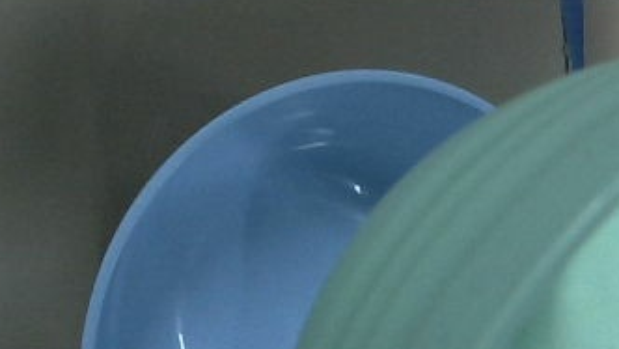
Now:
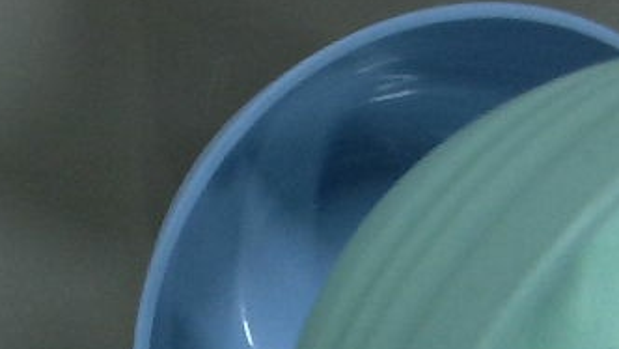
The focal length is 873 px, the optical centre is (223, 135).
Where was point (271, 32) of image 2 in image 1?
[203, 96]
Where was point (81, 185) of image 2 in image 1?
[42, 230]
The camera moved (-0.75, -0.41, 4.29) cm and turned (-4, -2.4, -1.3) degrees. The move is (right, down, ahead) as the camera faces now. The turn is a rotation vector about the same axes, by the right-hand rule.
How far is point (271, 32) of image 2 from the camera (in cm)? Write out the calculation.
Match in image 1: (203, 96)
Lens distortion: small
With the camera's turn undone = (203, 96) rotated by (4, 2.4, 1.3) degrees = (241, 35)
Parallax in x = 241 - 271 = -30 px
Pixels from centre = 241 - 223 = 18 px
Depth = (focal length * move right - pixels from centre * move ahead) / parallax = (873 * (-0.75) - 18 * 4.29) / (-30) = (-654.75 - 77.22) / (-30) = -731.97 / (-30) = 24.4 cm
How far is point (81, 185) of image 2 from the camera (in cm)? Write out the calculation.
Match in image 1: (42, 230)
Lens distortion: small
With the camera's turn undone = (42, 230) rotated by (4, 2.4, 1.3) degrees = (79, 165)
Parallax in y = 165 - 185 = -20 px
Pixels from centre = 165 - 135 = 30 px
Depth = (focal length * move down - pixels from centre * move ahead) / parallax = (873 * (-0.41) - 30 * 4.29) / (-20) = (-357.93 - 128.7) / (-20) = -486.63 / (-20) = 24.3 cm
